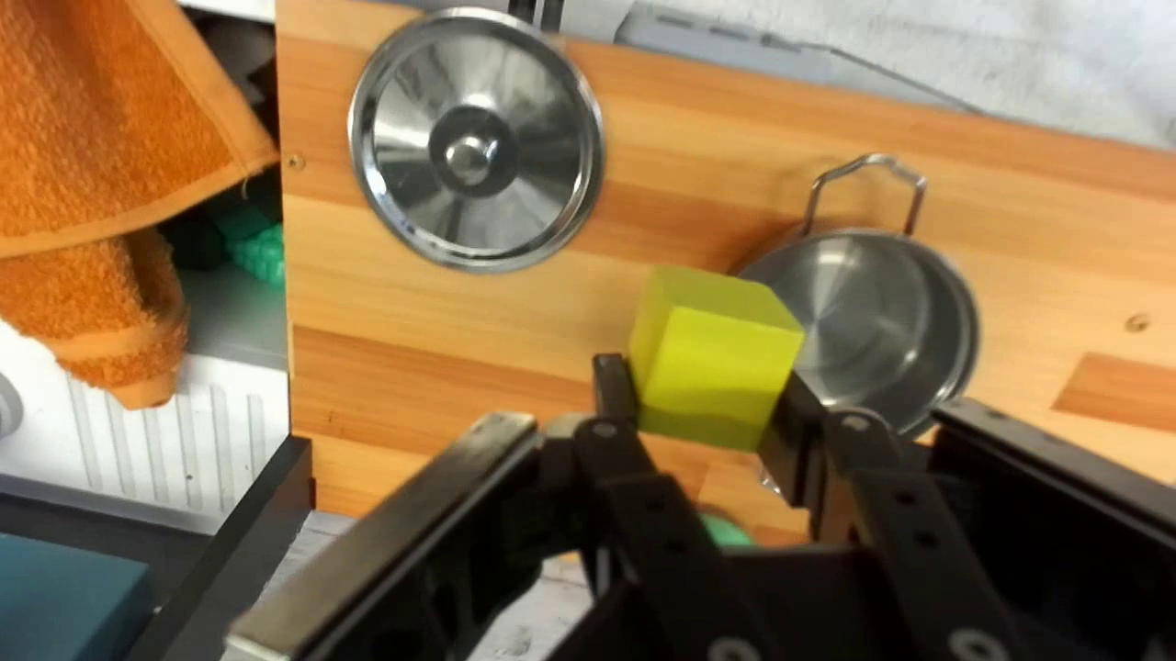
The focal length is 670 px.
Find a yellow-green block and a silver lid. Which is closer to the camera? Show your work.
Yellow-green block: at (717, 341), depth ≈ 14.3 cm
Silver lid: at (475, 134), depth ≈ 26.0 cm
Comparison: 14.3 < 26.0
Closer: yellow-green block
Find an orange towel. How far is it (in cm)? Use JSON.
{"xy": [132, 134], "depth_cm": 27.8}
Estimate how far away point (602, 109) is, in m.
0.253
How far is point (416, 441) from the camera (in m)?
0.335
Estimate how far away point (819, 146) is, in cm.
25.2
